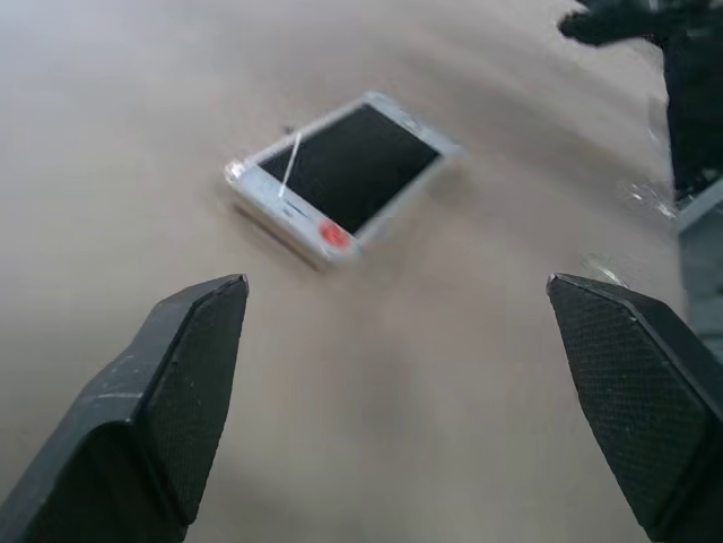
Pick the nearer of the spot at (441, 330) and the spot at (700, 445).
spot at (700, 445)
What's the z-distance of the spot at (190, 474) from the camera, in mm? Number only.
69
Say whether the spot at (649, 439) is located less than 100 mm from the camera that shot this. (Y/N)
Y
How far away does the spot at (330, 510) sit from the point where this was shot, in mm? Number only.
104
Would you say the spot at (417, 76) lies more than 500 mm from where the camera is? (Y/N)
N
How far does the spot at (359, 359) lie from the point of view of this shot, in mm? Number only.
148
Give the 3D distance separating the spot at (359, 359) and the spot at (417, 76). [mm] Number only.
217
I'd like to know the distance between the spot at (441, 330) and the spot at (700, 445). [mm] Number only.
112
